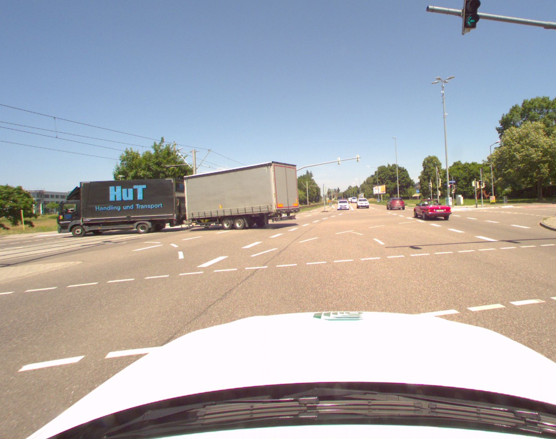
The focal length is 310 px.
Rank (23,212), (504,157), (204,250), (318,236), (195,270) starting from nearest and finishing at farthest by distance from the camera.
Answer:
(195,270) → (204,250) → (318,236) → (504,157) → (23,212)

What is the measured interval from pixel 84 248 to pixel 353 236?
1260 cm

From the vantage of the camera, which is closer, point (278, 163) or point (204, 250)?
point (204, 250)

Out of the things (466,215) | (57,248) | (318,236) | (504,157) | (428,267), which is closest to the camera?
(428,267)

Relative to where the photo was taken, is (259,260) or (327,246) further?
(327,246)

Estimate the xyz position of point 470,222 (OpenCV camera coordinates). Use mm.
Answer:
(10910, 230, 15739)

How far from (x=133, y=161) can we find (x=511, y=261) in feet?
133

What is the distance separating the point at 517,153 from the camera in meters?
36.1

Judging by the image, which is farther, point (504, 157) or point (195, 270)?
point (504, 157)

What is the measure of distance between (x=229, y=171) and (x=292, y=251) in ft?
37.6

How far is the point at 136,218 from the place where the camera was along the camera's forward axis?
23242mm

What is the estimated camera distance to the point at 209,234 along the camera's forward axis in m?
17.7

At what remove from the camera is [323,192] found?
39755mm

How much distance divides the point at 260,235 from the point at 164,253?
4.76 metres

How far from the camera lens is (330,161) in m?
35.7

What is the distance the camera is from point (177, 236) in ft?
61.1

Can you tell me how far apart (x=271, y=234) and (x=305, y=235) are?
1.97m

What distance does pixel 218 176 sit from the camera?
20264mm

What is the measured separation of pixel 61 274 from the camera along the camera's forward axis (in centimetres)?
876

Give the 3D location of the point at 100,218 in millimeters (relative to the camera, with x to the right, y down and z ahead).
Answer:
(-11689, -183, 23332)

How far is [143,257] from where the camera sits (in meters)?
10.4

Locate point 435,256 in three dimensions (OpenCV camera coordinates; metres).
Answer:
(3.95, 0.94, 7.20)

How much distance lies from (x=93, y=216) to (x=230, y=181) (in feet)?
33.9
